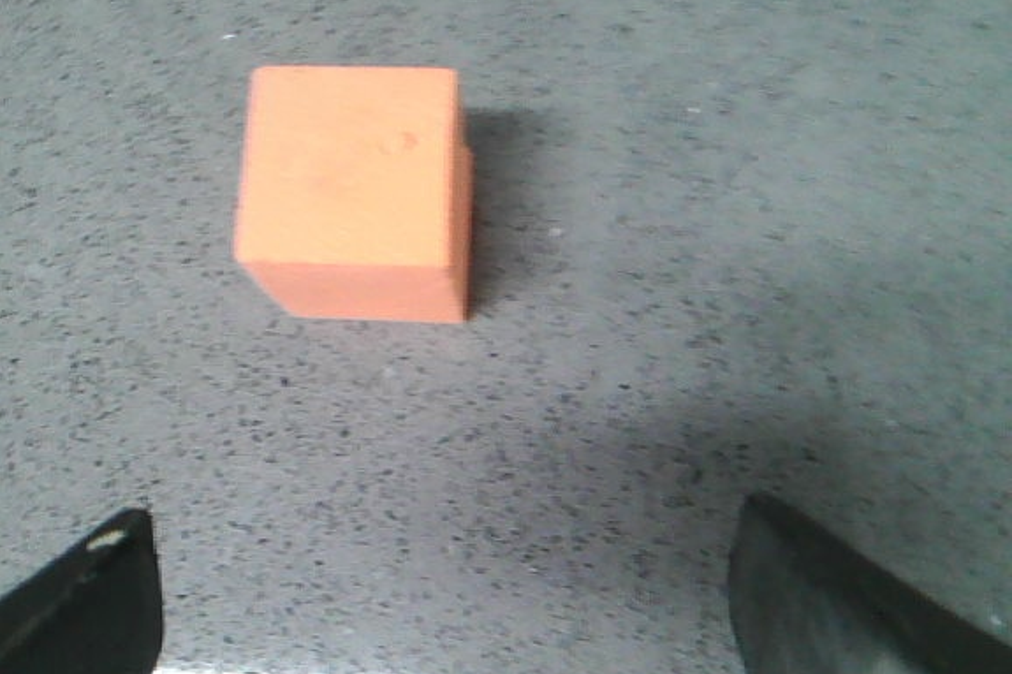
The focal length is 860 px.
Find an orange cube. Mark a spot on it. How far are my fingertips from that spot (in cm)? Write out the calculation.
Where the fingertips would meet: at (465, 569), depth ≈ 11.7 cm
Orange cube: at (356, 162), depth ≈ 24.6 cm
Ahead = object depth - fingertip depth = 24.6 - 11.7 = 12.9 cm
Right of the fingertips ≈ -2.8 cm
Down from the fingertips ≈ -8.0 cm
Straight-line distance = √(ahead² + right² + down²) = √(12.9² + (-2.8)² + (-8.0)²) = 15.4 cm
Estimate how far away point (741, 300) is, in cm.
29.0
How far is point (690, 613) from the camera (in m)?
0.268
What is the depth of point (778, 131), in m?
0.303
